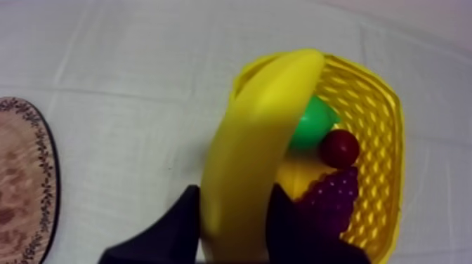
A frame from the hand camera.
The width across the small red fruit at 340,147 works out to 1.7 in.
The picture puts the small red fruit at 340,147 at a depth of 10.7 in.
